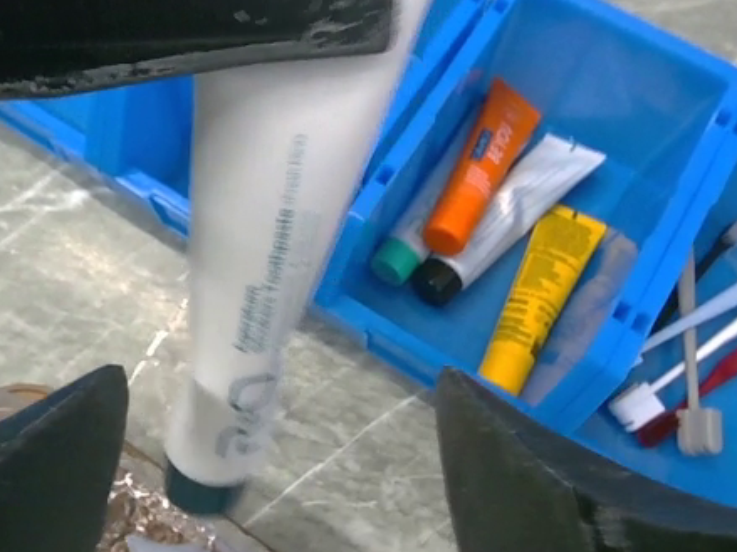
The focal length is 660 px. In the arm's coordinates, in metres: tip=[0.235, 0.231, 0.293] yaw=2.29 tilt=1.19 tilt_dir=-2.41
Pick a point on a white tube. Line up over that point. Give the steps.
White tube: pixel (514, 213)
Where the gripper would land: (284, 403)
Offset right in the picture ~ 0.139 m
Offset up in the picture ~ 0.167 m
Picture right, in the arm's axes = (cos(yaw), sin(yaw)) = (cos(2.29), sin(2.29)) = (-0.659, 0.752)
Picture up, in the arm's axes = (-sin(yaw), cos(yaw)) = (-0.752, -0.659)
Move = offset right * picture right + offset up * picture up = 0.139 * (-0.659, 0.752) + 0.167 * (-0.752, -0.659) = (-0.217, -0.006) m
Target = tip + move = (0.235, 0.231) + (-0.217, -0.006) = (0.018, 0.225) m
Distance to move = sqrt((-0.217)**2 + (-0.006)**2) = 0.217 m
Lined up before the move (within 0.02 m)? 0.217 >= 0.02, so no
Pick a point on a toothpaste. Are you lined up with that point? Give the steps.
Toothpaste: pixel (254, 270)
Where the gripper would land: (284, 403)
Offset right in the picture ~ -0.005 m
Offset up in the picture ~ 0.024 m
Picture right, in the arm's axes = (cos(yaw), sin(yaw)) = (cos(2.29), sin(2.29)) = (-0.659, 0.752)
Picture up, in the arm's axes = (-sin(yaw), cos(yaw)) = (-0.752, -0.659)
Move = offset right * picture right + offset up * picture up = -0.005 * (-0.659, 0.752) + 0.024 * (-0.752, -0.659) = (-0.015, -0.020) m
Target = tip + move = (0.235, 0.231) + (-0.015, -0.020) = (0.220, 0.211) m
Distance to move = sqrt((-0.015)**2 + (-0.020)**2) = 0.025 m
Lined up (within 0.02 m)? 0.025 >= 0.02, so no
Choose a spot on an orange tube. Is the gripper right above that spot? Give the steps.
Orange tube: pixel (480, 155)
Where the gripper would land: (284, 403)
Offset right in the picture ~ 0.114 m
Offset up in the picture ~ 0.198 m
Picture right, in the arm's axes = (cos(yaw), sin(yaw)) = (cos(2.29), sin(2.29)) = (-0.659, 0.752)
Picture up, in the arm's axes = (-sin(yaw), cos(yaw)) = (-0.752, -0.659)
Move = offset right * picture right + offset up * picture up = 0.114 * (-0.659, 0.752) + 0.198 * (-0.752, -0.659) = (-0.224, -0.045) m
Target = tip + move = (0.235, 0.231) + (-0.224, -0.045) = (0.011, 0.186) m
Distance to move = sqrt((-0.224)**2 + (-0.045)**2) = 0.228 m
Lined up (within 0.02 m)? 0.228 >= 0.02, so no
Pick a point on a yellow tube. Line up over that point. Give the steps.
Yellow tube: pixel (538, 297)
Where the gripper would land: (284, 403)
Offset right in the picture ~ 0.150 m
Offset up in the picture ~ 0.107 m
Picture right, in the arm's axes = (cos(yaw), sin(yaw)) = (cos(2.29), sin(2.29)) = (-0.659, 0.752)
Picture up, in the arm's axes = (-sin(yaw), cos(yaw)) = (-0.752, -0.659)
Move = offset right * picture right + offset up * picture up = 0.150 * (-0.659, 0.752) + 0.107 * (-0.752, -0.659) = (-0.179, 0.042) m
Target = tip + move = (0.235, 0.231) + (-0.179, 0.042) = (0.056, 0.273) m
Distance to move = sqrt((-0.179)**2 + 0.042**2) = 0.184 m
Lined up before the move (within 0.02 m)? 0.184 >= 0.02, so no
